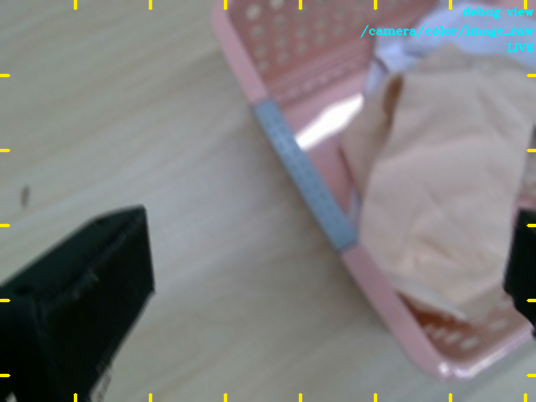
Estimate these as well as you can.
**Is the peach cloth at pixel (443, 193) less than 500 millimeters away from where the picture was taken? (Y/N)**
Y.

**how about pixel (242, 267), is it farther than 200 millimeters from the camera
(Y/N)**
Y.

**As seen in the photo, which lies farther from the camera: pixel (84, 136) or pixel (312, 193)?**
pixel (84, 136)

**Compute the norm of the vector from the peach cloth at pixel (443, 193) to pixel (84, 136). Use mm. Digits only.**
245

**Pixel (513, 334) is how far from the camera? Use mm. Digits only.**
136

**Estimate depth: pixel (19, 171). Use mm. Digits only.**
267

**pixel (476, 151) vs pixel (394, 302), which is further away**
pixel (476, 151)

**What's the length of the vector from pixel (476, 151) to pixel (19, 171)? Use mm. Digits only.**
299

